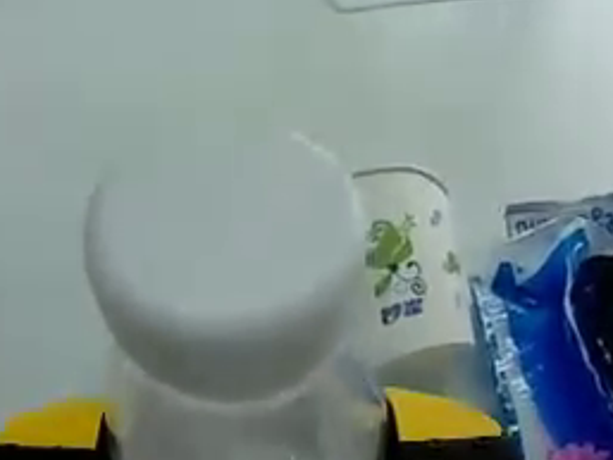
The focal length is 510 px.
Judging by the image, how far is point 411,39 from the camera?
413mm

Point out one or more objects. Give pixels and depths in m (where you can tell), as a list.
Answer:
- white-capped bottle (230, 351)
- blue wipes pack (554, 387): 0.197 m
- bench (189, 15): 0.423 m
- paper cup (406, 260): 0.194 m

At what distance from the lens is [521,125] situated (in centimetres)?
34.6

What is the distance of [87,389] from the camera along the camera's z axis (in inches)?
8.15

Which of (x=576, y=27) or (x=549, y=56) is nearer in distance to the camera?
(x=549, y=56)

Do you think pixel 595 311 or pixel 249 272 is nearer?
pixel 249 272

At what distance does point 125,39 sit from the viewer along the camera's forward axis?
1.294ft

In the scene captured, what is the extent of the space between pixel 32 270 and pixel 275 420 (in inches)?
8.75

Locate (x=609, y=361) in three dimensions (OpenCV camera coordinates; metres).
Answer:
(0.136, 0.061, 0.190)

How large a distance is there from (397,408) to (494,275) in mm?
145

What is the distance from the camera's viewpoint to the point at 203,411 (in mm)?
69

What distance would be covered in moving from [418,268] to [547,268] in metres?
0.082

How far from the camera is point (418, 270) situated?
192 mm

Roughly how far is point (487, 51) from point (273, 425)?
421 mm

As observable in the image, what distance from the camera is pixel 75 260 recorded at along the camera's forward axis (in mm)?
250

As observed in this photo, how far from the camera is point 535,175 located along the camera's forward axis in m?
0.313

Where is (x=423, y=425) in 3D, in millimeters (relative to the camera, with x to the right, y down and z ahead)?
(24, 39, 93)

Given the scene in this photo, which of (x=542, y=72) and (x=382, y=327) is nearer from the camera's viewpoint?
(x=382, y=327)
